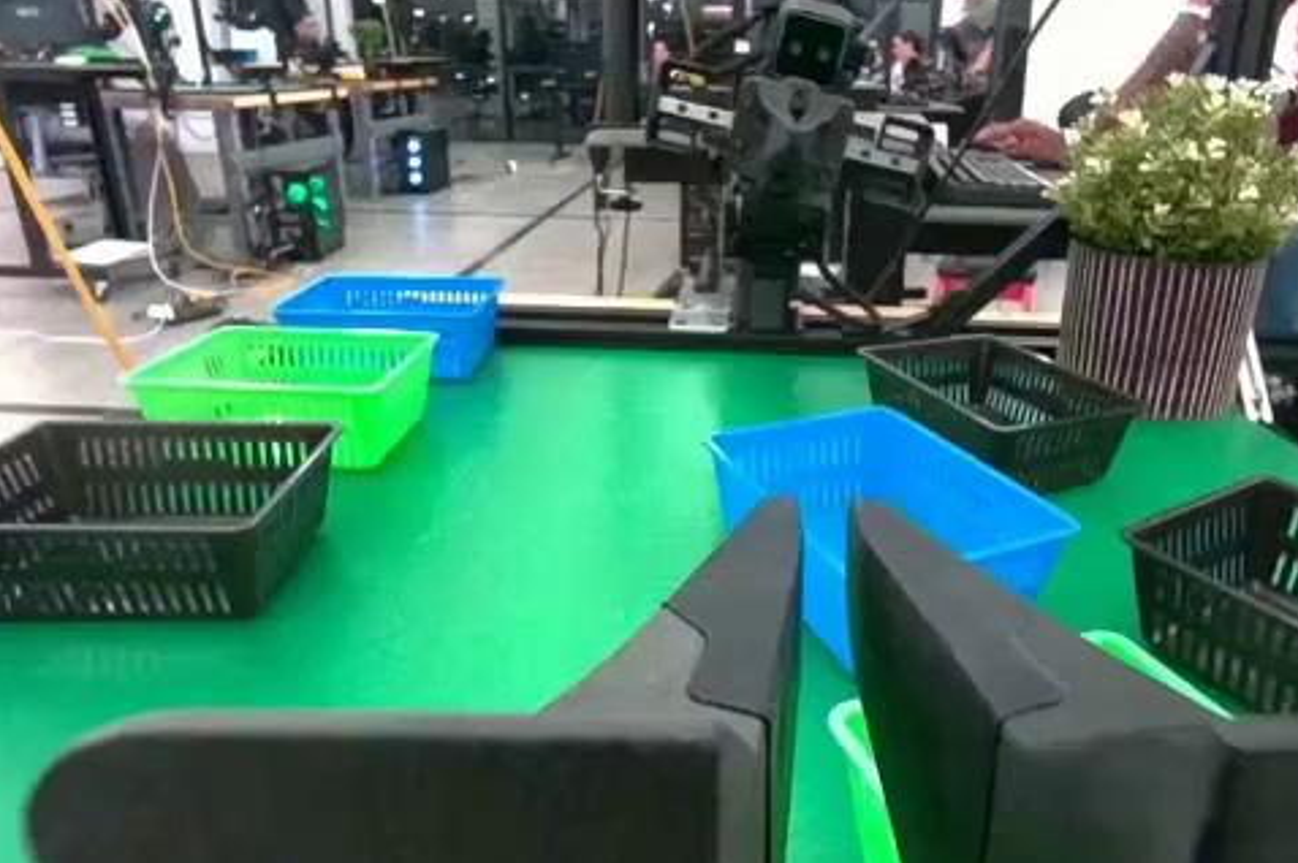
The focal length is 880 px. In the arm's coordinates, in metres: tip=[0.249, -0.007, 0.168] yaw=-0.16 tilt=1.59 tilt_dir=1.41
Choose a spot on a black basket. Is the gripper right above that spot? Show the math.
Black basket: pixel (77, 549)
Going straight down, the gripper lands: below the picture
Error right in the picture ≈ -0.273 m
Error up in the picture ≈ 0.213 m
Picture right, in the arm's axes = (cos(yaw), sin(yaw)) = (cos(-0.16), sin(-0.16)) = (0.987, -0.159)
Picture up, in the arm's axes = (-sin(yaw), cos(yaw)) = (0.159, 0.987)
Move = error right × picture right + error up × picture up = -0.273 × (0.987, -0.159) + 0.213 × (0.159, 0.987) = (-0.236, 0.254) m
New position = tip + move = (0.249, -0.007) + (-0.236, 0.254) = (0.013, 0.247) m
Distance to move = √((-0.236)² + 0.254²) = 0.347 m
Lined up (within 0.02 m)? 0.347 ≥ 0.02, so no
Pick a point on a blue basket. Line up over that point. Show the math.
Blue basket: pixel (832, 459)
Going straight down, the gripper lands: below the picture
Error right in the picture ≈ 0.042 m
Error up in the picture ≈ 0.344 m
Picture right, in the arm's axes = (cos(yaw), sin(yaw)) = (cos(-0.16), sin(-0.16)) = (0.987, -0.159)
Picture up, in the arm's axes = (-sin(yaw), cos(yaw)) = (0.159, 0.987)
Move = error right × picture right + error up × picture up = 0.042 × (0.987, -0.159) + 0.344 × (0.159, 0.987) = (0.096, 0.333) m
New position = tip + move = (0.249, -0.007) + (0.096, 0.333) = (0.345, 0.326) m
Distance to move = √(0.096² + 0.333²) = 0.347 m
Lined up to begin with (within 0.02 m)? 0.347 ≥ 0.02, so no
